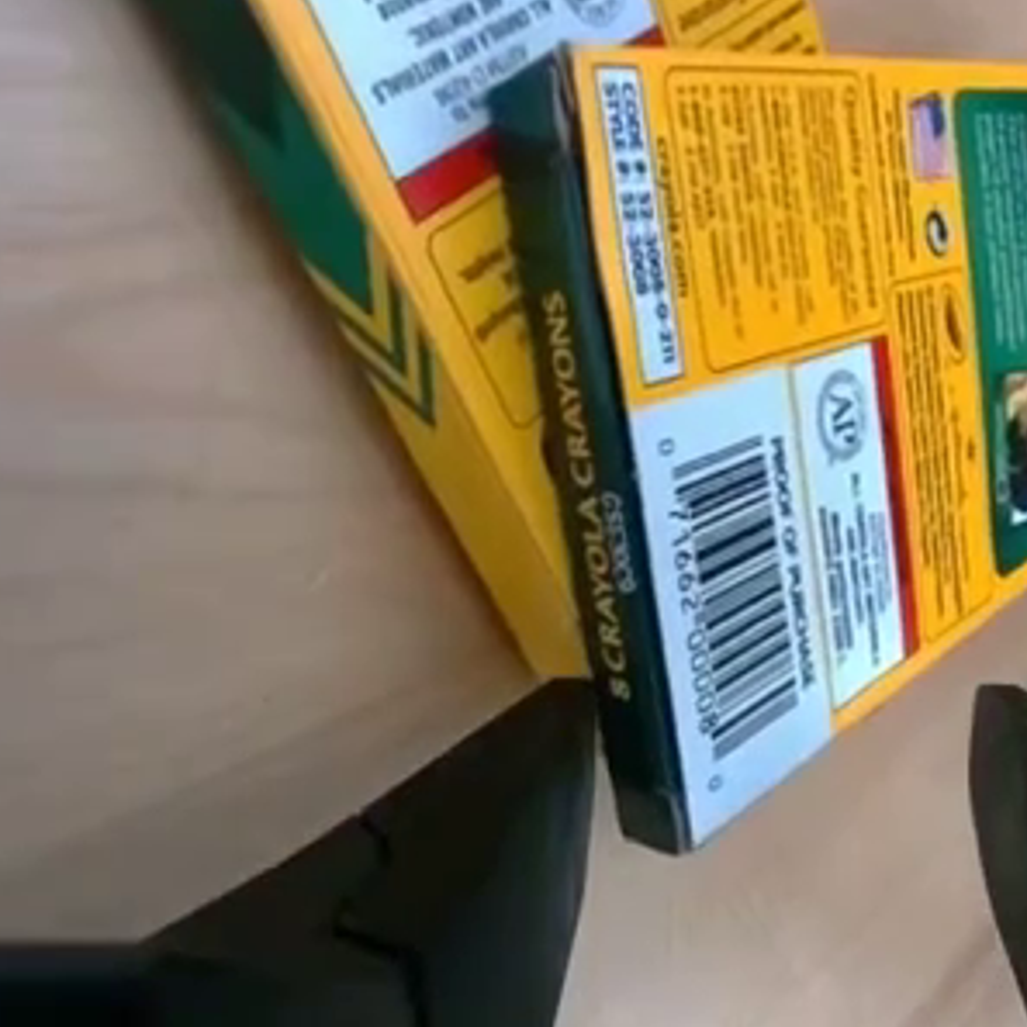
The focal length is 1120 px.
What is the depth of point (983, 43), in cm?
18.1
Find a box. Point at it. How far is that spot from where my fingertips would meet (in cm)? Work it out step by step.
Where the fingertips would meet: pixel (778, 729), depth ≈ 11.0 cm
Box: pixel (783, 212), depth ≈ 10.6 cm
Ahead = object depth - fingertip depth = 10.6 - 11.0 = -0.4 cm
Right of the fingertips ≈ 0.0 cm
Down from the fingertips ≈ -4.9 cm
Straight-line distance = √(ahead² + right² + down²) = √((-0.4)² + 0.0² + (-4.9)²) = 4.9 cm
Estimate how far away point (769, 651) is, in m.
0.109
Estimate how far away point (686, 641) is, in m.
0.100
